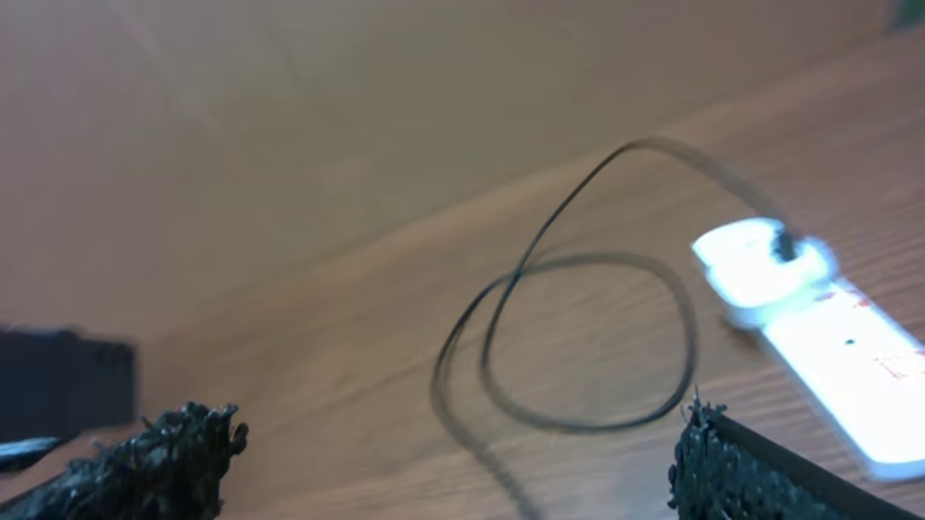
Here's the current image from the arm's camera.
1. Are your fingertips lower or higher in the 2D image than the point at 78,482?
higher
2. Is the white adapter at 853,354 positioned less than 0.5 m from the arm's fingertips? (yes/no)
yes
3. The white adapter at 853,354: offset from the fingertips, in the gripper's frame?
right by 0.240 m, down by 0.100 m and forward by 0.164 m
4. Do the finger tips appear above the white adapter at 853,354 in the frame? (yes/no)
no
